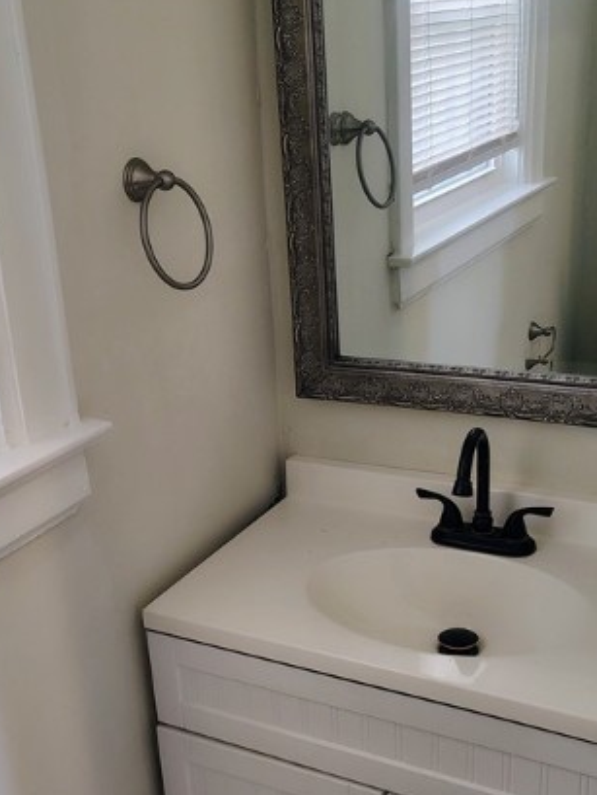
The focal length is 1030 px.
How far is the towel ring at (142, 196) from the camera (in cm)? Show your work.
Edges: (141, 158), (184, 293)
Real size ≈ 19.4 cm
Size in the image = √((184 − 141)² + (293 − 158)²) = 142 px
Depth = focal length × real size / size in the image = 1030 × 19.4 / 142 = 140.7 cm
